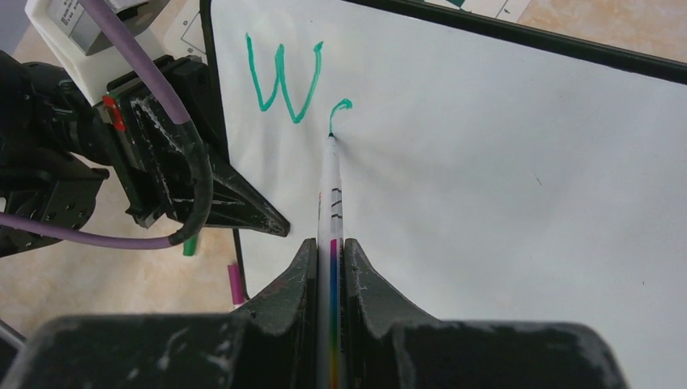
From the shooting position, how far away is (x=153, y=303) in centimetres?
38.8

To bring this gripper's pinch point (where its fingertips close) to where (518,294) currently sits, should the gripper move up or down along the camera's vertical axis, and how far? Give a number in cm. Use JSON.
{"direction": "down", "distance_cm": 4.2}

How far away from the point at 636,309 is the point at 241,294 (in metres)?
0.326

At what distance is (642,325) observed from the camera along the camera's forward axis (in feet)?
0.660

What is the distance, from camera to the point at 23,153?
0.226 meters

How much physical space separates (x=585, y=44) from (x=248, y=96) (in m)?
0.155

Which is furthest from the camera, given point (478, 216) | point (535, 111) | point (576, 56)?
point (478, 216)

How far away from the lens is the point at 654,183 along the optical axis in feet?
0.499

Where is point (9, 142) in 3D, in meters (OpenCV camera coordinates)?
(-0.207, -0.034, 0.214)

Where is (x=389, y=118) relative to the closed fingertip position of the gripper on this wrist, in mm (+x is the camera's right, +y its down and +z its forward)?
(26, -59, 25)

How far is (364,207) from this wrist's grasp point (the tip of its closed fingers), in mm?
72

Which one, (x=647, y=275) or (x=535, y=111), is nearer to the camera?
(x=535, y=111)

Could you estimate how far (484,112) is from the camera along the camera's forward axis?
16.0 cm

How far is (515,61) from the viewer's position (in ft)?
0.471

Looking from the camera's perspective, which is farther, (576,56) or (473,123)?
(473,123)

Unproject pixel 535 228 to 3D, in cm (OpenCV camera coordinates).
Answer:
(10.4, 1.7, 18.8)

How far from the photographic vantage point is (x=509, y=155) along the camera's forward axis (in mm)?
169

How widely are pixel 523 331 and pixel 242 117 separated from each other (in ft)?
0.639

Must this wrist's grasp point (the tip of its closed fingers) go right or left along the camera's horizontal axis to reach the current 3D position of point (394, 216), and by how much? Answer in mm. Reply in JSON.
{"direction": "right", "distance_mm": 35}

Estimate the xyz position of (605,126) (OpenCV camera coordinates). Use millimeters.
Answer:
(110, -30, 146)

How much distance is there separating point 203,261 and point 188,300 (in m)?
0.046

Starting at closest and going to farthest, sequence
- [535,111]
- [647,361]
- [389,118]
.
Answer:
[535,111], [389,118], [647,361]

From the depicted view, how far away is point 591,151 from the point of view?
0.505 feet

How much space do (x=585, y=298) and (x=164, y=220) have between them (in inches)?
15.54

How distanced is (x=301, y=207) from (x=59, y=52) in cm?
14.9

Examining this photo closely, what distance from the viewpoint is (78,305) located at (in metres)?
0.401

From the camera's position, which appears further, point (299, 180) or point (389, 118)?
point (299, 180)
